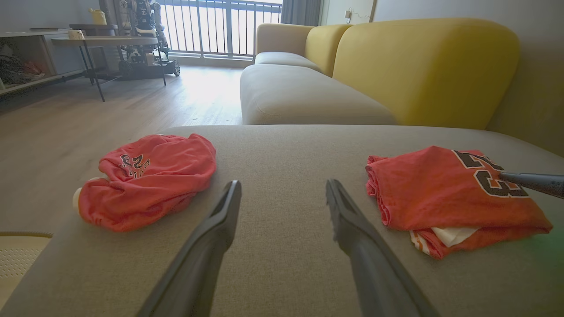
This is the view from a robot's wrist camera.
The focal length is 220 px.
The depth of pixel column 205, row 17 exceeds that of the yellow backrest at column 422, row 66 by 2.667 metres.
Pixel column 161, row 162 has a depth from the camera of 0.297 metres.
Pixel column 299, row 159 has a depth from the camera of 0.373 metres.
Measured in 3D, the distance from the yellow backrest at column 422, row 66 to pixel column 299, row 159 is 0.704 metres.
